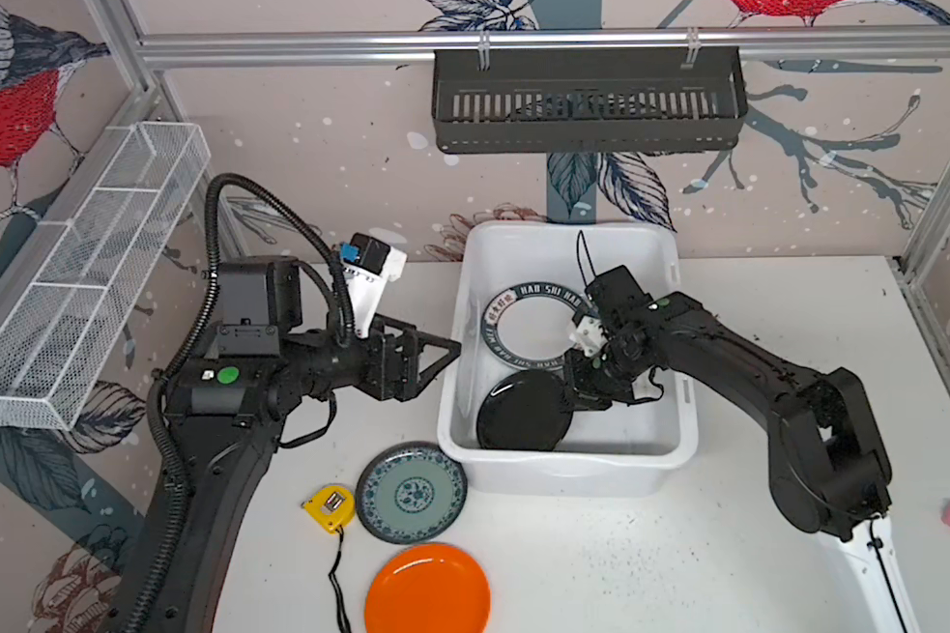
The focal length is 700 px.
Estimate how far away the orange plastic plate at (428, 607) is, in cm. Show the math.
Edges: (362, 607), (493, 607)
Physical size: about 15.8 cm
Size in the image = 493 - 362 = 131 px
Depth = focal length * physical size / size in the image = 700 * 15.8 / 131 = 84.4 cm
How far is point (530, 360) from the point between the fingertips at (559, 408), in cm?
10.2
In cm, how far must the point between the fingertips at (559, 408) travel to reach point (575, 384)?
11.3
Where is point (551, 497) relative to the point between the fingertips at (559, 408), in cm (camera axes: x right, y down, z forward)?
-1.2, 11.3, -5.5
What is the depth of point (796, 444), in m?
0.600
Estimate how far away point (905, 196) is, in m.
1.177
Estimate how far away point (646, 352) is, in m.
0.785
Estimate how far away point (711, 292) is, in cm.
120.3
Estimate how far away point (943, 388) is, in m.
1.082
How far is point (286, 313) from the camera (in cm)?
59.5
